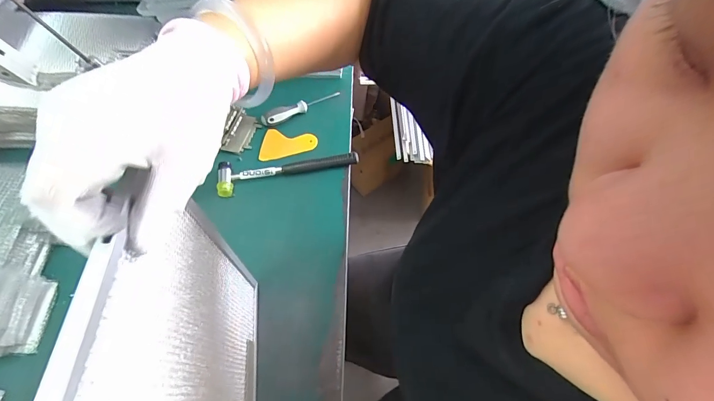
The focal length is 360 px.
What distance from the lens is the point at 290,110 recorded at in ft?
2.184

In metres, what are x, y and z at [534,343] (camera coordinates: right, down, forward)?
(0.121, 0.097, 0.241)

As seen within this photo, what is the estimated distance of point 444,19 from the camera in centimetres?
28.0

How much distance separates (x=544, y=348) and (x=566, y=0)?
0.749 feet

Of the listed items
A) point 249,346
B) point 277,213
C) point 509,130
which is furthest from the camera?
point 277,213

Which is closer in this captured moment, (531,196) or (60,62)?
(531,196)

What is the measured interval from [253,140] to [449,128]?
0.436 m

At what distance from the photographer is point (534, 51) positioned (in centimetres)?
23.9

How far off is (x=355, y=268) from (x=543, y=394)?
1.726 ft

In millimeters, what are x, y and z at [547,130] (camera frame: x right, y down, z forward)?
(127, -47, 236)

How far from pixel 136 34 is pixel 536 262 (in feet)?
2.670

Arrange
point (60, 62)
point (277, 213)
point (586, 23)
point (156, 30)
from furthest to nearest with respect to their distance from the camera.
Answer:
1. point (60, 62)
2. point (156, 30)
3. point (277, 213)
4. point (586, 23)

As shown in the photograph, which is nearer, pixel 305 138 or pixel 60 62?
pixel 305 138

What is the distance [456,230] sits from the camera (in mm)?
293

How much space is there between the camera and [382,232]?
1.351 meters

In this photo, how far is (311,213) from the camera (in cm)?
63.3

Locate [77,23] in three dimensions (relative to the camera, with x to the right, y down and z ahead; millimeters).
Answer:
(-548, -347, 697)

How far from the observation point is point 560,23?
0.753ft

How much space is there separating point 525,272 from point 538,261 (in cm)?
1.1

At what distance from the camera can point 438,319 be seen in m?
0.296

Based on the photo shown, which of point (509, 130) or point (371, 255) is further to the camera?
point (371, 255)

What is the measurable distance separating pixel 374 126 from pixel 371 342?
0.814 meters

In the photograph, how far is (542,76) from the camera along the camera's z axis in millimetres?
234
